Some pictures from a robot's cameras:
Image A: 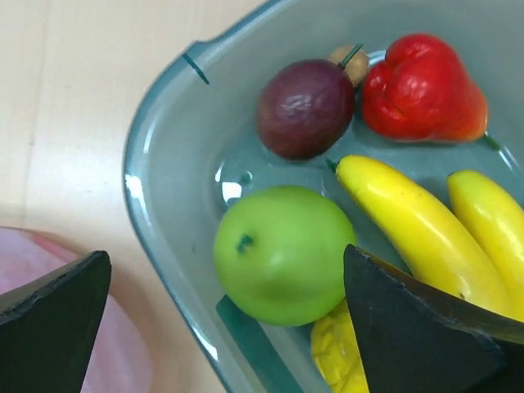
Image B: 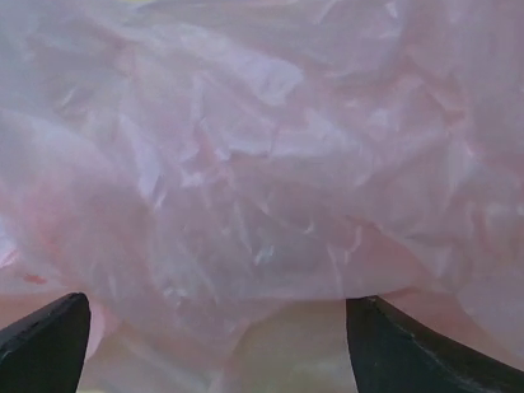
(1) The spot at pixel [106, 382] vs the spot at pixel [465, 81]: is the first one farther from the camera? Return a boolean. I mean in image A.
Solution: false
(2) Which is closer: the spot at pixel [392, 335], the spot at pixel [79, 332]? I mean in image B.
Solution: spot at pixel [392, 335]
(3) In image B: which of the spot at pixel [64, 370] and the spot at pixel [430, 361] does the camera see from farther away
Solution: spot at pixel [64, 370]
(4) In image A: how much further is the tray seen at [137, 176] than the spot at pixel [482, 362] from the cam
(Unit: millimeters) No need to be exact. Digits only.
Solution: 147
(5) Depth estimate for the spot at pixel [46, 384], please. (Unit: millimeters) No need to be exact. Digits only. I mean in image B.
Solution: 109
